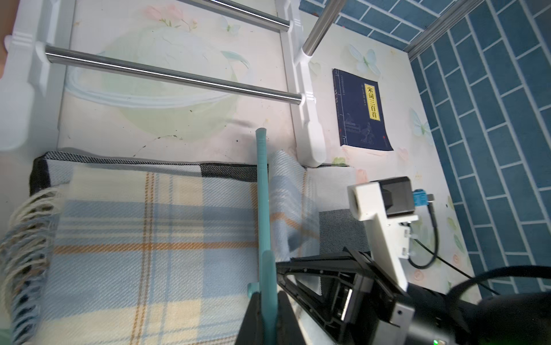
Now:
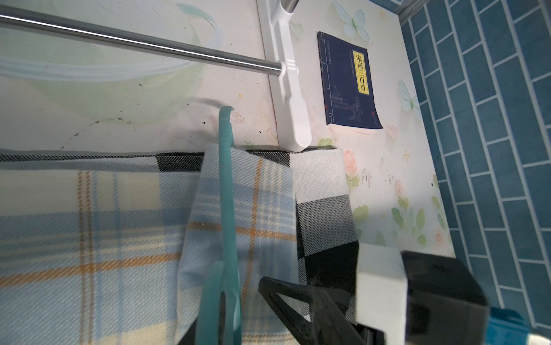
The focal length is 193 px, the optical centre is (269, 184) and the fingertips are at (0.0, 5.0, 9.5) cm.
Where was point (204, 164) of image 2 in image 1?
[236, 173]
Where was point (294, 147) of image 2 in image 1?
[311, 162]
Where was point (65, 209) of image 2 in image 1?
[136, 200]
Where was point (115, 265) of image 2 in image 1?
[166, 246]
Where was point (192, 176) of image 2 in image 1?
[227, 182]
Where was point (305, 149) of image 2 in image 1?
[320, 165]
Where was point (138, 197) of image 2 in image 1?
[186, 195]
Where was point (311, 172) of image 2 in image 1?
[326, 185]
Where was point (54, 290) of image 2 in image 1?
[123, 260]
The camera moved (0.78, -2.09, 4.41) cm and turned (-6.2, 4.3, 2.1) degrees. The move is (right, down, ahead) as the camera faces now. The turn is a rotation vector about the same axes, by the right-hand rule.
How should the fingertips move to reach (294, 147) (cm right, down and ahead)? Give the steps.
Same point in image 1: (311, 162)
Lens distortion: small
Corrected for the turn = (311, 162) rotated by (6.2, -4.3, -2.1) degrees = (295, 140)
Shift in y = 140 - 147 = -7 px, too small to triangulate
Depth by eye ≈ 28.3 cm
Right of the camera ≈ 3.7 cm
Down from the camera ≈ -5.1 cm
From the fingertips = (right, down, depth) - fingertips = (3.7, -5.1, 28.3) - (0.0, 5.0, 9.5) = (3.7, -10.1, 18.8) cm
Is that point where the fingertips would close? no
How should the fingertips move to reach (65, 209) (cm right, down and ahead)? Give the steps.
Same point in image 1: (136, 200)
Lens distortion: small
Corrected for the turn = (136, 200) rotated by (6.2, -4.3, -2.1) degrees = (114, 185)
Shift in x = 114 - 65 = 49 px
Pixels from centre = 114 - 269 = -155 px
Depth = (focal length · move right - pixels from centre · move ahead) / shift = (193 · 0.78 - (-155) · 4.41) / 49 = (150.54 - (-683.55)) / 49 = 834.09 / 49 = 17.0 cm
Right of the camera ≈ -18.0 cm
Down from the camera ≈ 2.0 cm
From the fingertips = (right, down, depth) - fingertips = (-18.0, 2.0, 17.0) - (0.0, 5.0, 9.5) = (-18.0, -3.0, 7.5) cm
Is that point where the fingertips would close? no
